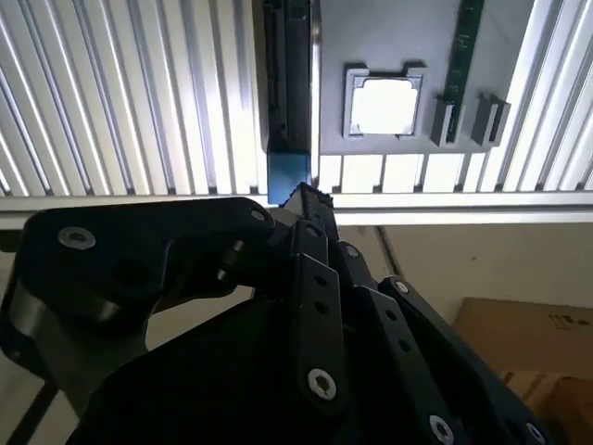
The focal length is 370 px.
Question: Distance of the point at (x=213, y=329) from the lens? (Unit: inches) Round it. Just the number.
Answer: 3

Question: Distance of the disk @ (x=285, y=83) from the lens? (Unit: inches) Round it. Just the number.
Answer: 6

Question: Distance of the point at (x=568, y=29) from the lens? (Unit: inches) Round it. Just the number.
Answer: 11

Question: Distance of the point at (x=18, y=341) from the lens? (Unit: inches) Round it. Just the number.
Answer: 3

Question: Distance of the point at (x=505, y=136) from the lens? (Unit: inches) Round it. Just the number.
Answer: 13

Question: Distance of the point at (x=576, y=31) from the lens? (Unit: inches) Round it. Just the number.
Answer: 11

Question: From the camera, how far is the point at (x=181, y=86)? (Unit: inches) Round it. Just the number.
Answer: 12

